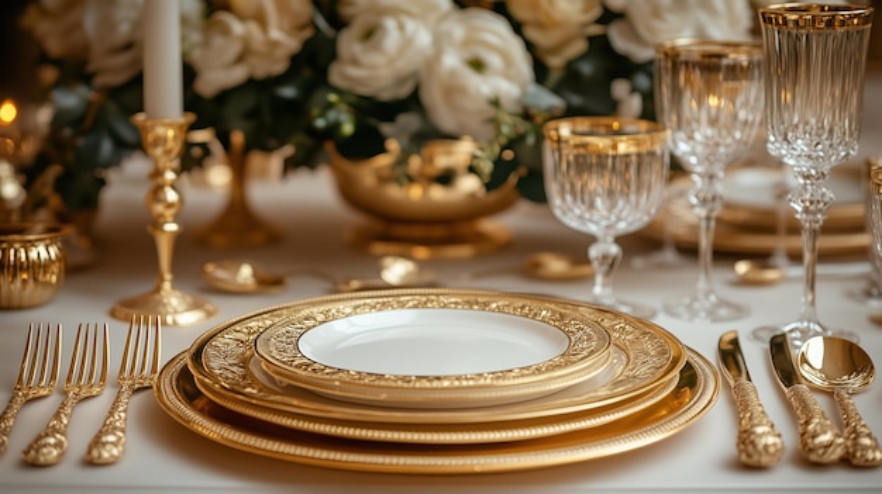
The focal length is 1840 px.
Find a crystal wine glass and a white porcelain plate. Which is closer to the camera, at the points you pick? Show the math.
Crystal wine glass: pixel (709, 141), depth ≈ 133.2 cm
White porcelain plate: pixel (434, 349), depth ≈ 113.6 cm
Compare the depths: 113.6 < 133.2
Answer: white porcelain plate
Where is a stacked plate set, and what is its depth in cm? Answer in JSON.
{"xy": [437, 382], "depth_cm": 102.8}
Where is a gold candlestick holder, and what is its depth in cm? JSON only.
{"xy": [164, 225], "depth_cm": 133.2}
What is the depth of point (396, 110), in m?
1.42
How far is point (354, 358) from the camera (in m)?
1.12
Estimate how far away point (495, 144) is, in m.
1.39
